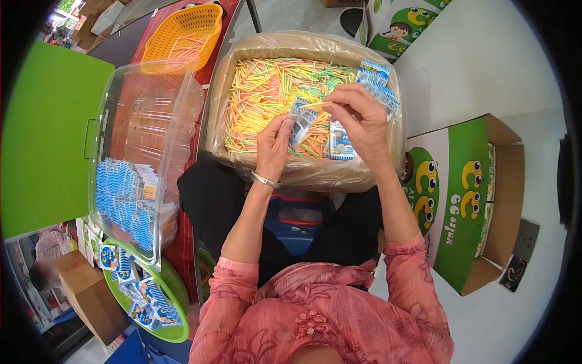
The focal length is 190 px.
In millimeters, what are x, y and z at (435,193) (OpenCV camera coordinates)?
(322, 23, 309)

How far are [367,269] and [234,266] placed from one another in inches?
13.47

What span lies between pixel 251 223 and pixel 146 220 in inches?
9.63

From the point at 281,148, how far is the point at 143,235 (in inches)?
14.35

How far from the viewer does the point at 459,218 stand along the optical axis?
0.22 m

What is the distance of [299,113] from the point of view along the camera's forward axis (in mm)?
291

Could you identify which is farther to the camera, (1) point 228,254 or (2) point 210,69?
(2) point 210,69

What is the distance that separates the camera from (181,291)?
40.0 cm

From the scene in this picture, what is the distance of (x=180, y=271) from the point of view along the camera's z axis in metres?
0.45

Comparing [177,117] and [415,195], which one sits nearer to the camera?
[177,117]

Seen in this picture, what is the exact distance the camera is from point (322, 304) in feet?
0.77

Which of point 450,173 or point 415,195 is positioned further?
point 415,195

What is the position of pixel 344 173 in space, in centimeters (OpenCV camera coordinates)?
(12.2, -1.9, 38.2)

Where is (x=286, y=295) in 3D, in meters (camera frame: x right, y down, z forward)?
(0.001, 0.221, 0.321)

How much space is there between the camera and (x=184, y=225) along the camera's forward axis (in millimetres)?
431

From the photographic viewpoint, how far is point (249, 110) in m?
0.43

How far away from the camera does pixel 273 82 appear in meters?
0.42

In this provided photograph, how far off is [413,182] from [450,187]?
0.15 meters

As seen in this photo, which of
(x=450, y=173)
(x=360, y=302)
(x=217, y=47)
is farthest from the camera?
(x=217, y=47)

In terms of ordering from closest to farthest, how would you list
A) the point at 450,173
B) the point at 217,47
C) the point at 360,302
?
the point at 360,302, the point at 450,173, the point at 217,47

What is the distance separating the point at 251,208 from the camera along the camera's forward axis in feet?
1.06

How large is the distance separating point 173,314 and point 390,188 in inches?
22.56

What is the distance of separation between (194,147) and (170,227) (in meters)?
0.20
